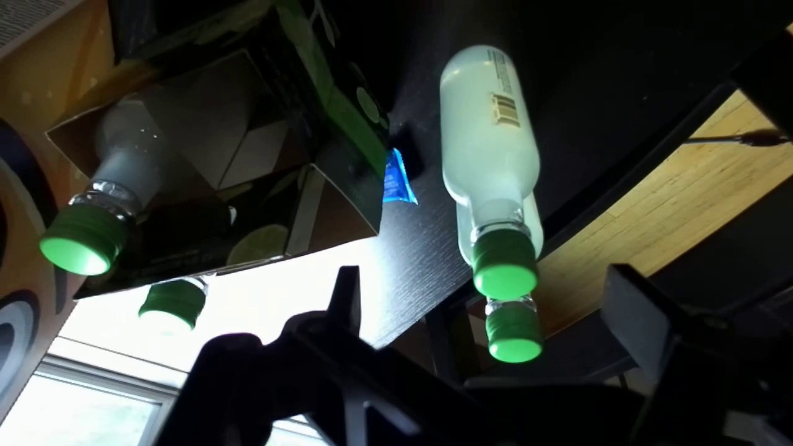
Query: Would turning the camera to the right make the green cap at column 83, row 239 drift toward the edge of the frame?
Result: Yes
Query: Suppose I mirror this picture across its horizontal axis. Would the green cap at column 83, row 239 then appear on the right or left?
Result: Left
